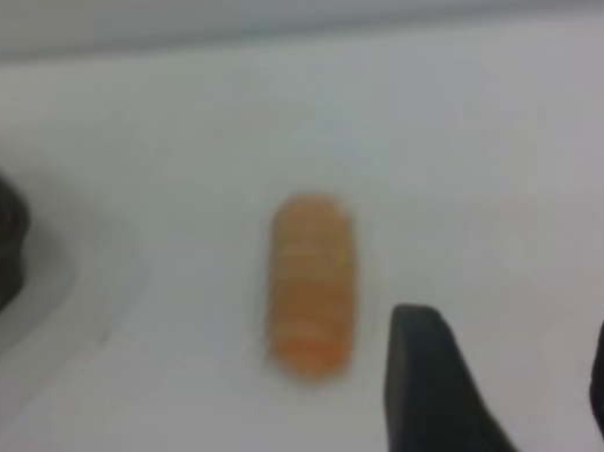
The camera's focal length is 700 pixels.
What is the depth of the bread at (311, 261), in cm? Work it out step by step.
Physical size ≈ 13.7 cm
Opposite edges: (311, 194), (311, 378)
Apparent size = 378 - 194 = 184 px
Depth = focal length · physical size / apparent size = 700 · 13.7 / 184 = 52.1 cm
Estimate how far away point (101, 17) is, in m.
0.664
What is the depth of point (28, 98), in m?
0.702
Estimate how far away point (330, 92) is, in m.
0.635
